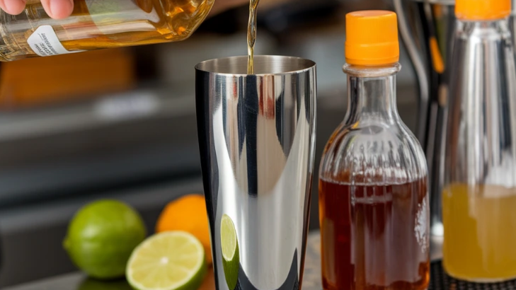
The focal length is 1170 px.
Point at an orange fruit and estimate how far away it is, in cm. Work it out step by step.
Position in the image: (187, 219)
Endpoints: (168, 203), (211, 248)
Apparent span = √((211 − 168)² + (248 − 203)²) = 62 px
True span ≈ 4.6 cm
Depth = focal length × true span / apparent span = 1170 × 4.6 / 62 = 86.8 cm
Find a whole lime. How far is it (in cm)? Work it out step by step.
Position in the image: (104, 238)
Endpoints: (80, 269), (129, 206)
Apparent span = √((129 − 80)² + (269 − 206)²) = 80 px
True span ≈ 5.6 cm
Depth = focal length × true span / apparent span = 1170 × 5.6 / 80 = 81.9 cm
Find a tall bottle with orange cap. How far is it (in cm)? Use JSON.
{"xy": [374, 184], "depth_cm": 71.3}
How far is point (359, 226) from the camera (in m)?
0.718
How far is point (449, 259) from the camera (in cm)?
77.4
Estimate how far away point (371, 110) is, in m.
0.722
